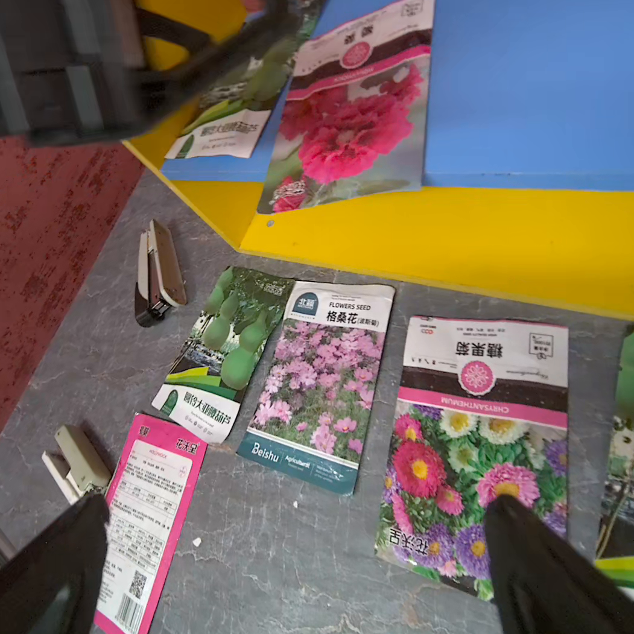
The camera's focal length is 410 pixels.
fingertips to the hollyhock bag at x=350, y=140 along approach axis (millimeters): 218
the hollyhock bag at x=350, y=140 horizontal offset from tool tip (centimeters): right: 4
